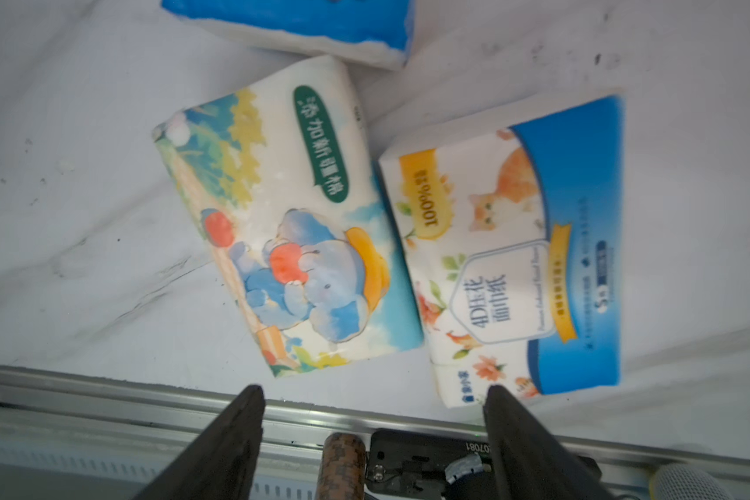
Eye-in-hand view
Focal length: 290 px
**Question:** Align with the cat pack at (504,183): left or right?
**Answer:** right

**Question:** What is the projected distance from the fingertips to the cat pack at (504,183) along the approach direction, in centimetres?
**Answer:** 4.9

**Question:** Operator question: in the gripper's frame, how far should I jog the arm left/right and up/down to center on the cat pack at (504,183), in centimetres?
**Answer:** 5.0 to the right and 5.4 up

